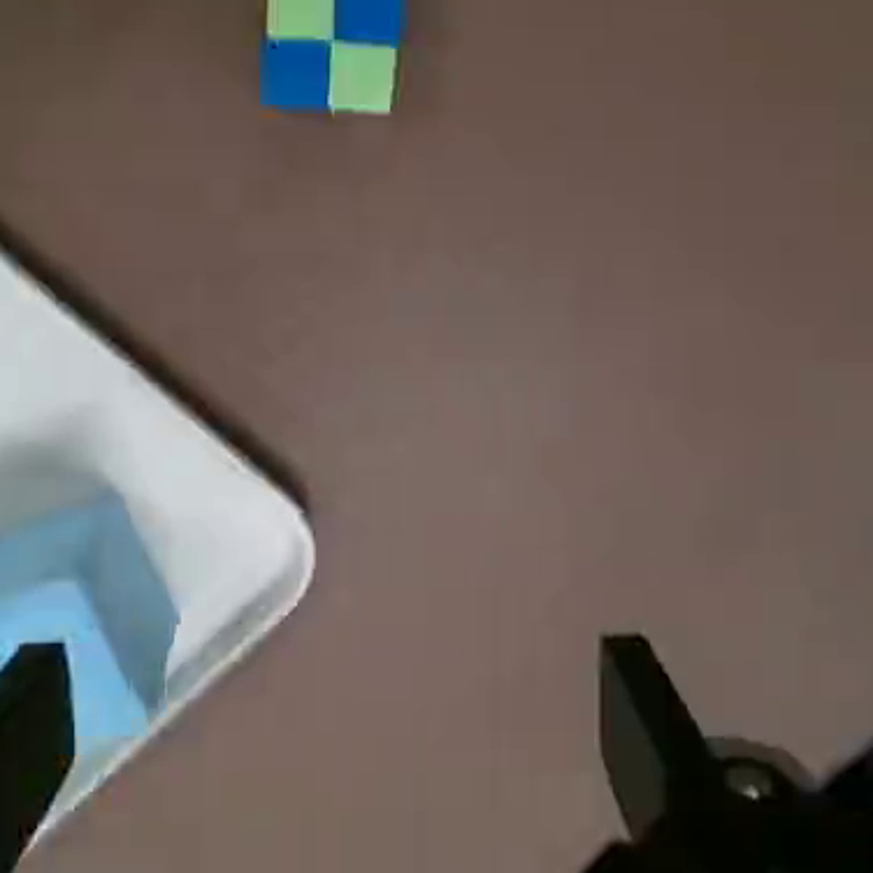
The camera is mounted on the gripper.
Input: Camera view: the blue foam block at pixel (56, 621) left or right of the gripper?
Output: left
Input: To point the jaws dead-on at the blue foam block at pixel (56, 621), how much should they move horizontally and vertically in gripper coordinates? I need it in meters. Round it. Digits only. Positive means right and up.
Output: (-0.10, -0.05)
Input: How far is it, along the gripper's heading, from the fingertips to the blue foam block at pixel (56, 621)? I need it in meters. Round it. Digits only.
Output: 0.12
